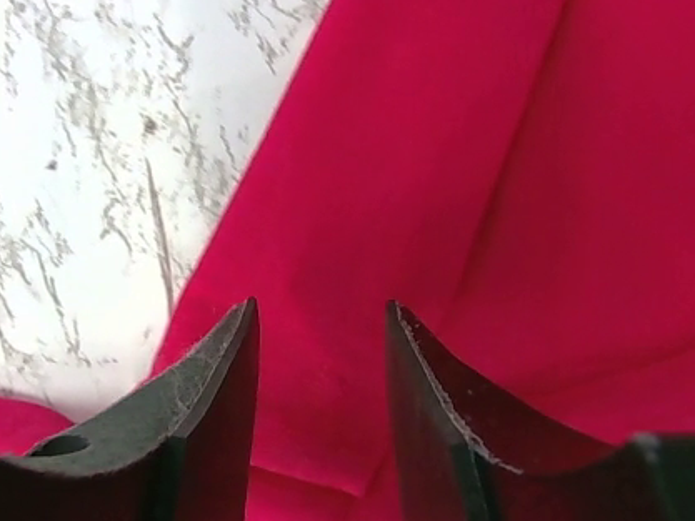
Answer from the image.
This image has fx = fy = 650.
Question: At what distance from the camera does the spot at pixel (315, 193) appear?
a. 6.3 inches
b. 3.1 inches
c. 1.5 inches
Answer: a

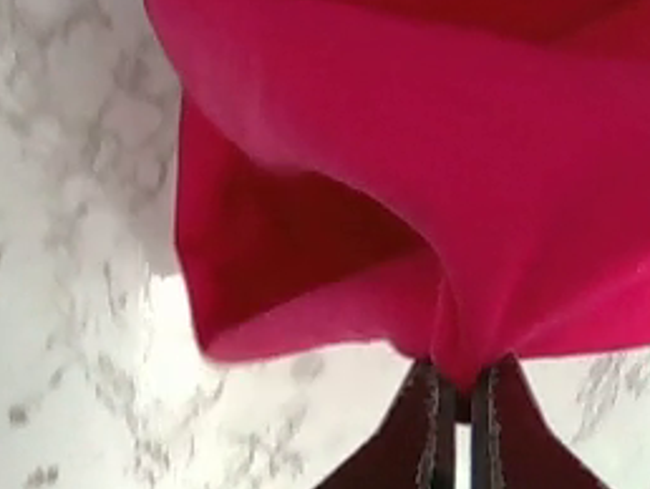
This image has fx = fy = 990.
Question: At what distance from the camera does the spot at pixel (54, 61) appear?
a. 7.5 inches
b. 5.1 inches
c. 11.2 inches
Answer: c

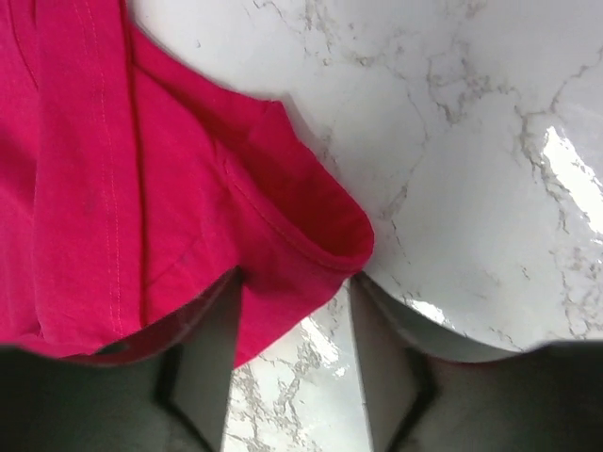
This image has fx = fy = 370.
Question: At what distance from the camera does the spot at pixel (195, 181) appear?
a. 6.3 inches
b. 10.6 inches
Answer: a

